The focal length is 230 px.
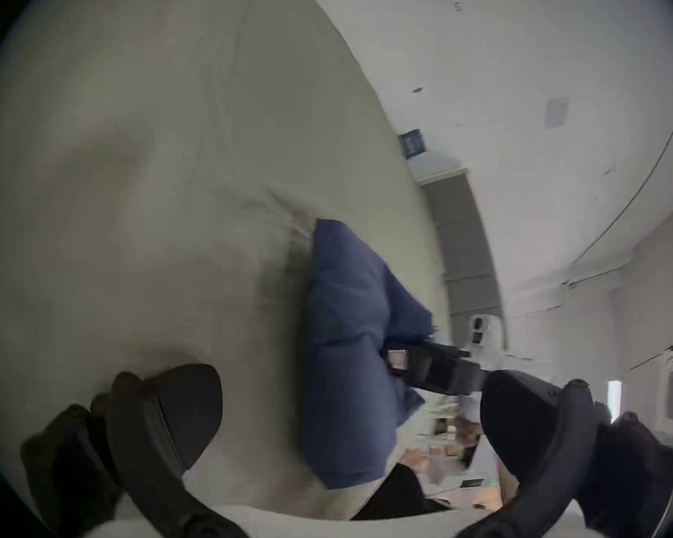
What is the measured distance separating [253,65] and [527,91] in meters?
1.313

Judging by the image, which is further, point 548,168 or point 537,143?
point 548,168

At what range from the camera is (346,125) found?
1.211 feet

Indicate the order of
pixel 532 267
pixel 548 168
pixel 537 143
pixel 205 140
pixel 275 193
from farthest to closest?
pixel 532 267, pixel 548 168, pixel 537 143, pixel 275 193, pixel 205 140

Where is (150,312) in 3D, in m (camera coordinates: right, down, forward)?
(-0.074, 0.018, 0.073)

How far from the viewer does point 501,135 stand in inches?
37.18

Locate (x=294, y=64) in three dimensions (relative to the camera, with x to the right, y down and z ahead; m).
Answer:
(-0.061, -0.263, 0.221)

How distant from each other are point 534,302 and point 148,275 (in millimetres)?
2743

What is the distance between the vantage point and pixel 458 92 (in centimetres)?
76.6

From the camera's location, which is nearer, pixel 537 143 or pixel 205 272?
pixel 205 272

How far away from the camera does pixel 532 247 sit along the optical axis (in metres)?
1.546

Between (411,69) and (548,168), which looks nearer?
(411,69)

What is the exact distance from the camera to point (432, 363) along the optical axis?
0.210 meters

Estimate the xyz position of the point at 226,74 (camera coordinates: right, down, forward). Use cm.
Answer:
(-8.6, -14.2, 12.1)

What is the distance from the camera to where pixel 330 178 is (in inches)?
10.29

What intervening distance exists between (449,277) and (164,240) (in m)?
1.124

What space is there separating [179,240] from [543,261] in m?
2.513

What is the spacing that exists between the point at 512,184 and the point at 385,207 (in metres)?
1.517

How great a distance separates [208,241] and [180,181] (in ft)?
0.111

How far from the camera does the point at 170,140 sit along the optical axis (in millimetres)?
88

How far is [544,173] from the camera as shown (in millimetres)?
1146

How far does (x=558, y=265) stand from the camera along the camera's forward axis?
157.2 cm

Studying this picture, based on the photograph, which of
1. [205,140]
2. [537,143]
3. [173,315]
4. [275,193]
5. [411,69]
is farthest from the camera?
[537,143]
